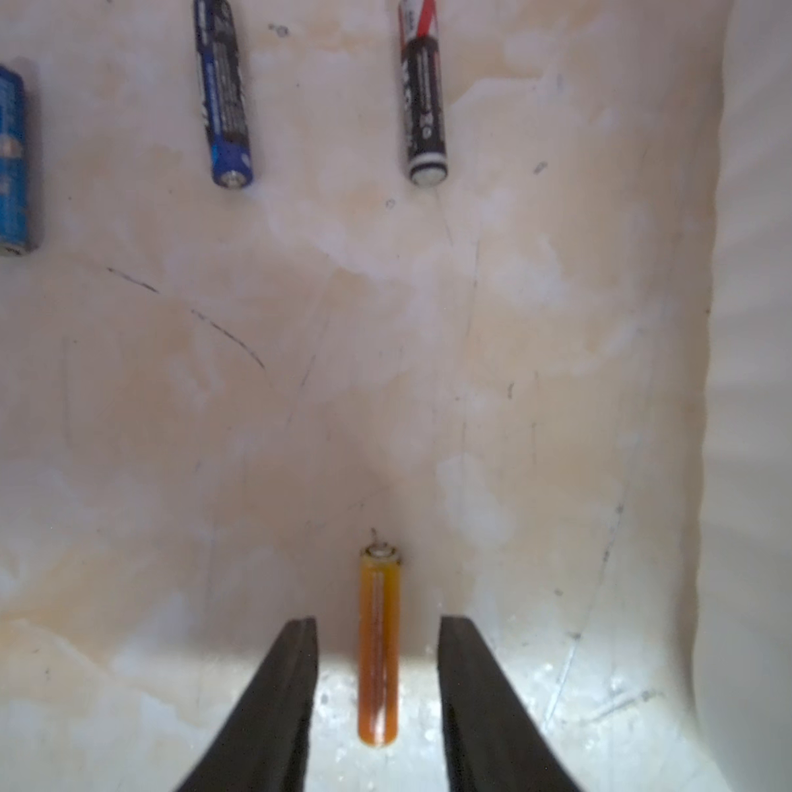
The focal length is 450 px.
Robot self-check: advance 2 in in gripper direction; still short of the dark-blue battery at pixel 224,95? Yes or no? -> yes
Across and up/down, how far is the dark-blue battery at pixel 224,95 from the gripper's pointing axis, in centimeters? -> left 3.7; up 10.0
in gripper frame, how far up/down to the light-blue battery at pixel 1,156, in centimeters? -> up 8.7
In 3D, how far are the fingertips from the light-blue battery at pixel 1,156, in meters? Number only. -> 0.139
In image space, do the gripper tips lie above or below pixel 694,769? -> above
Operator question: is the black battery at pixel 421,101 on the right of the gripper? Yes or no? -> yes
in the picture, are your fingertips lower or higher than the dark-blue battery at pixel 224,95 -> lower
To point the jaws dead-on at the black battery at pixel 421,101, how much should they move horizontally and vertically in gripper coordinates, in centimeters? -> right 1.2; up 9.8
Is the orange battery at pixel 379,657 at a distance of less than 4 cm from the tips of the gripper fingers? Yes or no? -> yes
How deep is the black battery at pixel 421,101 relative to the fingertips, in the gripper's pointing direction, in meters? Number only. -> 0.069
